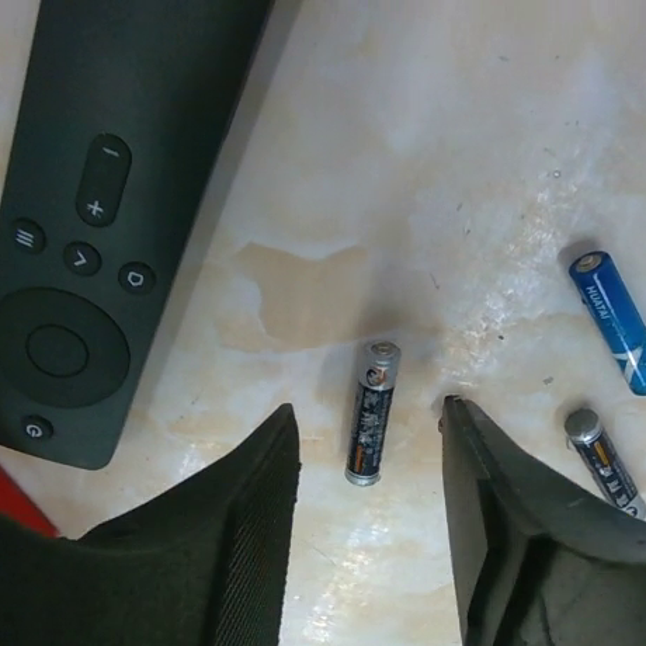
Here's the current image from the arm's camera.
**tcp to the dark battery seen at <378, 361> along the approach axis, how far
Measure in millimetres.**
15 mm.

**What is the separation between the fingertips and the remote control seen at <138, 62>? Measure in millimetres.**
92 mm.

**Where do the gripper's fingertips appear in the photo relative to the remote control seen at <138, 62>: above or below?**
Below.

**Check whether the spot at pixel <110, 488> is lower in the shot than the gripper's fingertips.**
Yes.

